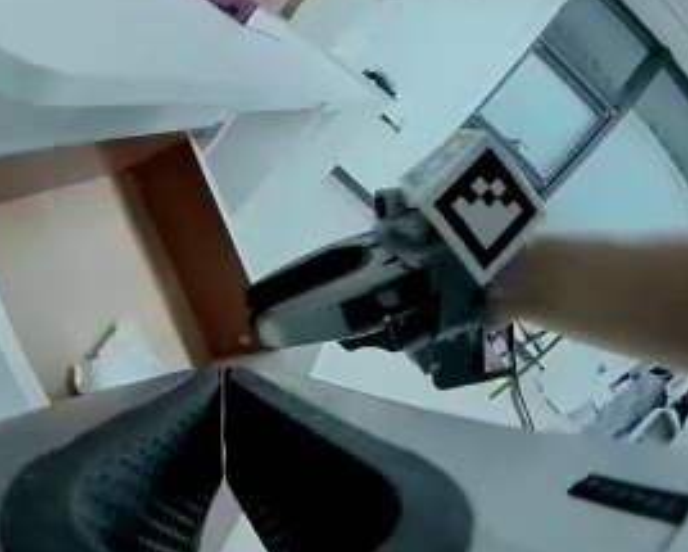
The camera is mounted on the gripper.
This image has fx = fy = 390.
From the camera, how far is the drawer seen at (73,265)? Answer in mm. The camera is 327 mm from the drawer seen at (73,265).
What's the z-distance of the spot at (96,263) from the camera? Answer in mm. The camera is 356 mm from the spot at (96,263).
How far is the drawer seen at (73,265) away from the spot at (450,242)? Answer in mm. roughly 343 mm
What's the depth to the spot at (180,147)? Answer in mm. Roughly 410 mm from the viewpoint.
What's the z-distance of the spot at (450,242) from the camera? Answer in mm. It's roughly 227 mm from the lens.
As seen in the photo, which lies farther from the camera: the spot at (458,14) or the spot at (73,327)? The spot at (458,14) is further.
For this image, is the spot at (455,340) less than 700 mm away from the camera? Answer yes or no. yes
